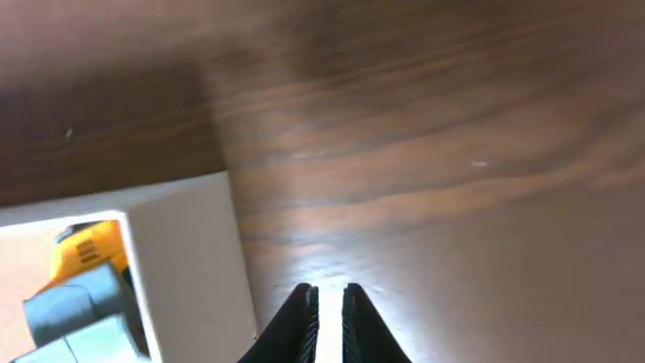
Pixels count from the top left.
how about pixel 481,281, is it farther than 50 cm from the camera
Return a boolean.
False
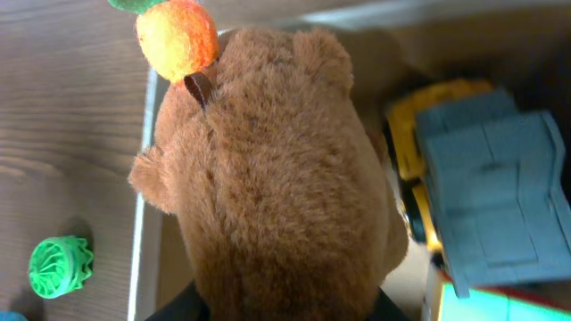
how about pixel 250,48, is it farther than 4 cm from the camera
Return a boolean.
True
